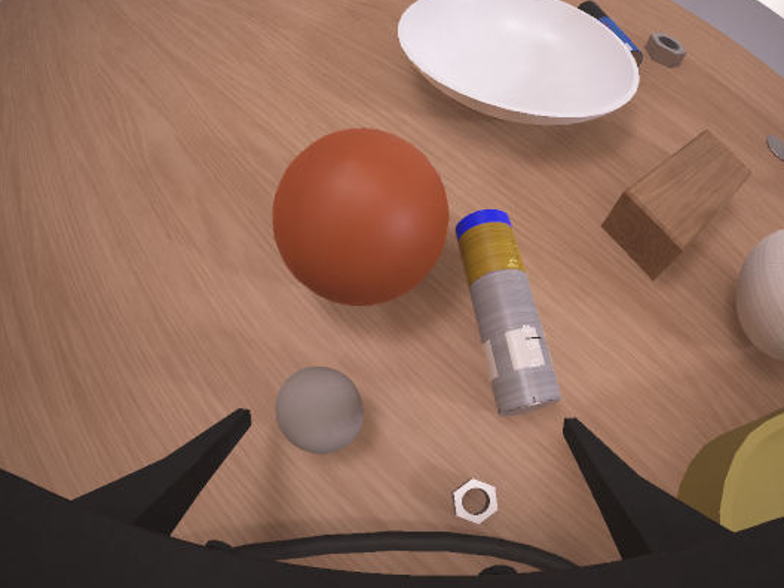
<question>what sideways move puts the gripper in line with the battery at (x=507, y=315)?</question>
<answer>Around 0.032 m right.</answer>
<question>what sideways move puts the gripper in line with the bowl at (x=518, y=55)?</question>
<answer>Around 0.057 m right.</answer>
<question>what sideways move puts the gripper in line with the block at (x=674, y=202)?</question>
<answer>Around 0.105 m right.</answer>
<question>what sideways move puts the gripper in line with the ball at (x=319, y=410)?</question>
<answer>Around 0.022 m left.</answer>
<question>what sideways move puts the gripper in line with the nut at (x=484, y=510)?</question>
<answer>Around 0.024 m right.</answer>
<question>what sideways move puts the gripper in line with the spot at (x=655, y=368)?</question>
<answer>Around 0.094 m right.</answer>
